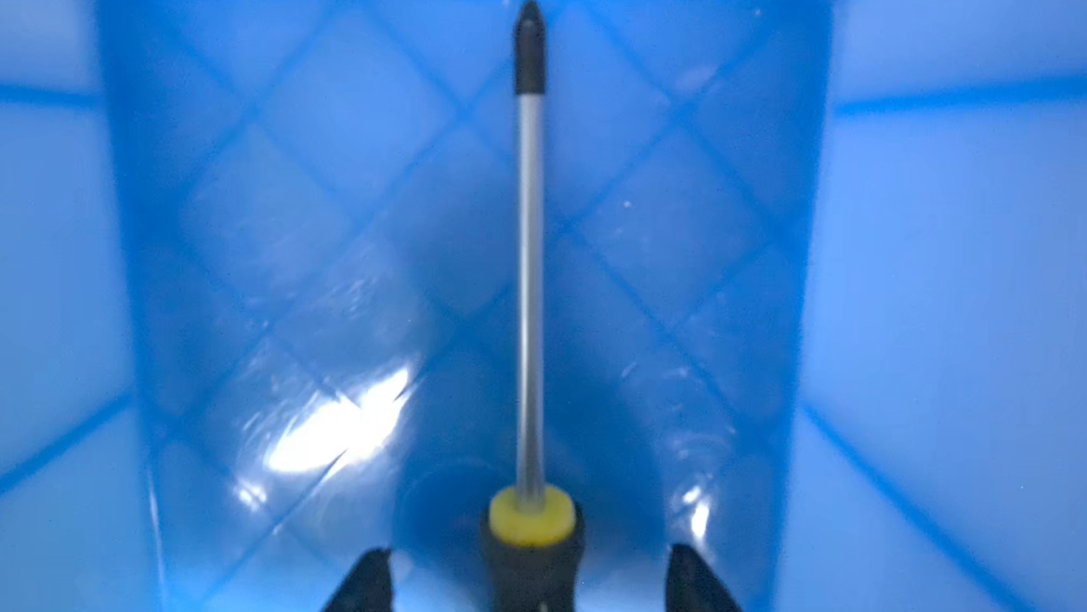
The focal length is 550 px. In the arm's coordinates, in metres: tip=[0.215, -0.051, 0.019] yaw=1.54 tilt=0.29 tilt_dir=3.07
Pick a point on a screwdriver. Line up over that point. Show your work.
Screwdriver: pixel (531, 533)
Where the gripper would land: (523, 558)
Error right in the picture: about 0.001 m
Error up in the picture: about 0.004 m
Picture right, in the arm's axes = (cos(yaw), sin(yaw)) = (cos(1.54), sin(1.54)) = (0.031, 1.000)
Picture up, in the arm's axes = (-sin(yaw), cos(yaw)) = (-1.000, 0.031)
Move = error right * picture right + error up * picture up = 0.001 * (0.031, 1.000) + 0.004 * (-1.000, 0.031) = (-0.004, 0.001) m
Goal = tip + move = (0.215, -0.051) + (-0.004, 0.001) = (0.211, -0.050) m
Length of the move = sqrt((-0.004)^2 + 0.001^2) = 0.004 m
Already lined up (within 0.02 m)? 0.004 < 0.02, so yes
